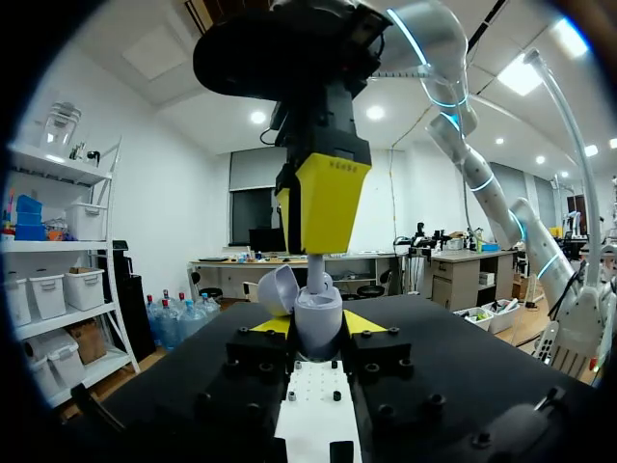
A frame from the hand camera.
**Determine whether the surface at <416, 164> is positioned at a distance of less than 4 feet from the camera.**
No

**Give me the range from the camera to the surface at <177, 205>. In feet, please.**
6.9

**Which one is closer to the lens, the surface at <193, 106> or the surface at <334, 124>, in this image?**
surface at <334, 124>

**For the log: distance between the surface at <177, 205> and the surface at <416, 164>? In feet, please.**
11.2

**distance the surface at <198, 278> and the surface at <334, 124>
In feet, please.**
8.3

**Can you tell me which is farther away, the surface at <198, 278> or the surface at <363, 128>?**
surface at <363, 128>

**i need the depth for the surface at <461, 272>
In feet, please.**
4.8

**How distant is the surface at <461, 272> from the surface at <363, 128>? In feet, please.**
7.1

